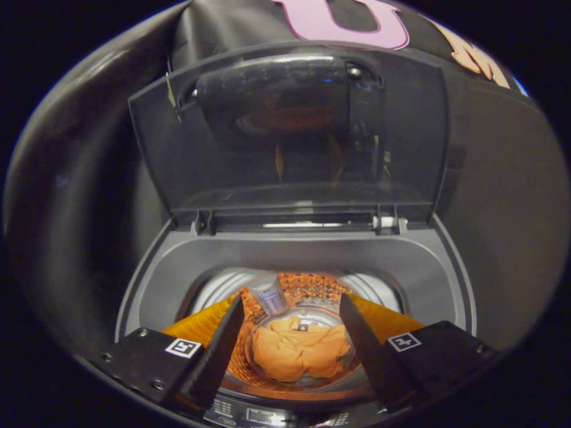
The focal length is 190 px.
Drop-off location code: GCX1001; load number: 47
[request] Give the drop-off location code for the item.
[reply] The drop-off location code is GCX1001.
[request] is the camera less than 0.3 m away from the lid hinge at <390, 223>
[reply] Yes.
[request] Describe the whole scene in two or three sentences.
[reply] A two-fingered gripper with black and yellow parts reaches towards an open top-loading washer with a dark, see-through lid raised behind it. Crumpled orange fabric lies inside the drum. Behind the machine is a dark backdrop with part of some large pink and pale orange lettering at the top.
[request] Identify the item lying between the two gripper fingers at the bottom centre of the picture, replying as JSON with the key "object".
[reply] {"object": "crumpled orange cloth"}
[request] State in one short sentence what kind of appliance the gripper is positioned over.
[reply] The gripper is over a grey top-loading washing machine.
